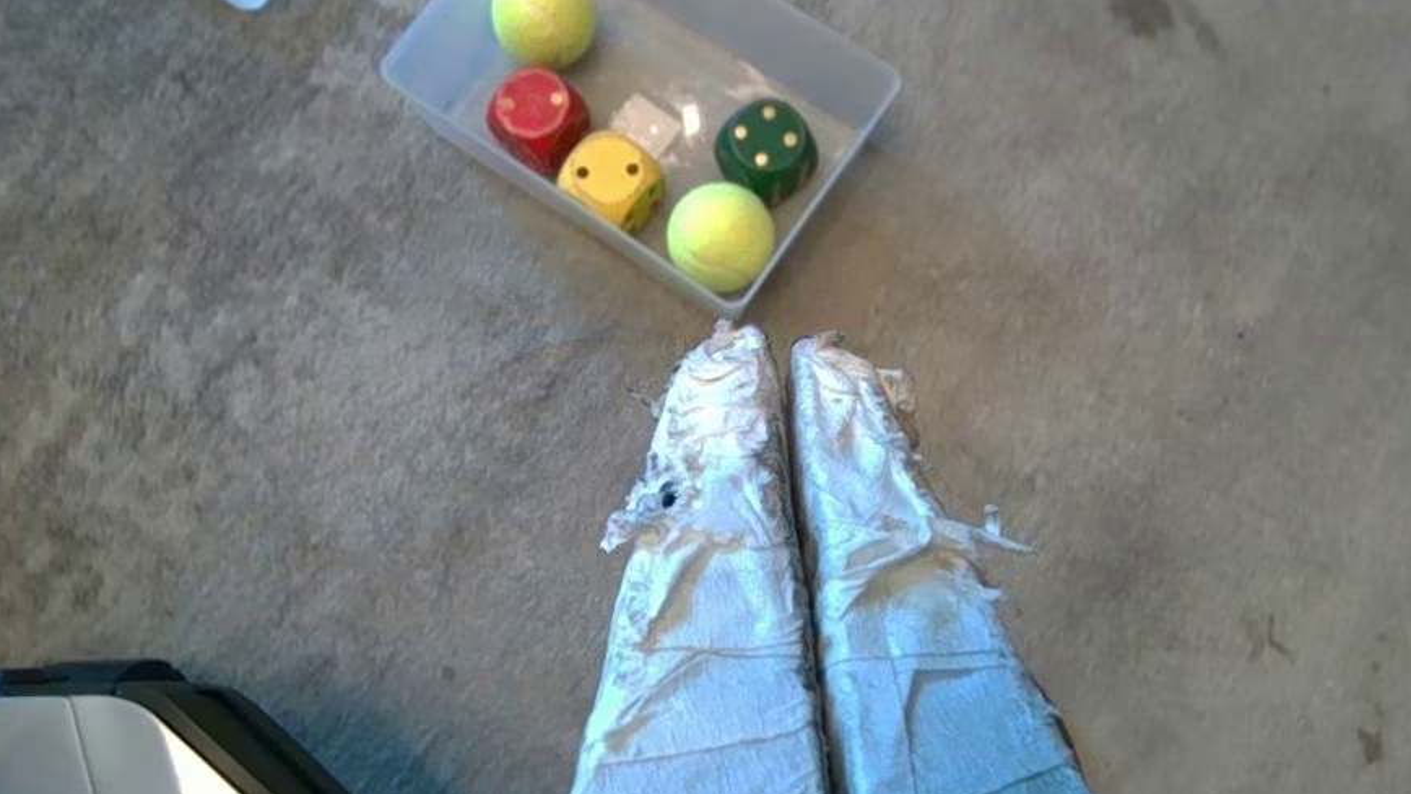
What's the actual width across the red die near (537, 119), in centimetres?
roughly 5.8 centimetres
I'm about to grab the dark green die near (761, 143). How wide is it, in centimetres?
Roughly 6.1 centimetres.
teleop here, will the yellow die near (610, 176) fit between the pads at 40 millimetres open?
no
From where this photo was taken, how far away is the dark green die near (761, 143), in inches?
It's roughly 25.1 inches from the lens.
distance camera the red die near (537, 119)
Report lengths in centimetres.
Its depth is about 64.5 centimetres.
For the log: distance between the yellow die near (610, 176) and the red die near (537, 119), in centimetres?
Somewhere around 6.0 centimetres.
